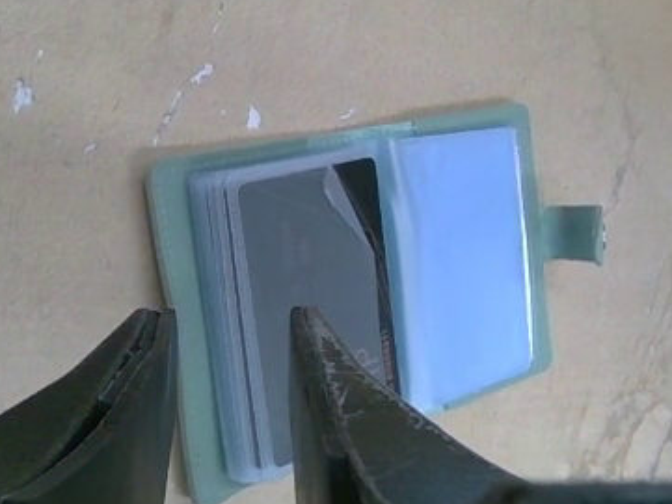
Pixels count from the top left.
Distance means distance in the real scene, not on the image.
<question>Compute the norm of the vector from the spot at pixel (220, 164) to the spot at pixel (414, 66).</question>
<answer>3.5 in</answer>
<question>How far does the spot at pixel (220, 164) lie from the point of view of this shot?</question>
<answer>9.2 in</answer>
<question>Where along the depth axis is the spot at pixel (168, 136), counting from the camera?</question>
<answer>9.0 in</answer>
<question>Tell me how far into the scene the spot at pixel (397, 460) sits, measured from the camera.</question>
<answer>3.2 in</answer>
<question>Say which is nearer to the lens: the spot at pixel (594, 363) or the spot at pixel (218, 281).</question>
<answer>The spot at pixel (218, 281)</answer>
<question>Distance from the spot at pixel (397, 460) to the spot at pixel (218, 281)?</question>
<answer>6.0 in</answer>
<question>Less than 7.9 in from the camera: is that where the spot at pixel (414, 66) is? Write 1 for yes and 0 for no.</question>
<answer>0</answer>
<question>How far away from the viewer does the spot at pixel (261, 501) sit?</question>
<answer>10.1 in</answer>
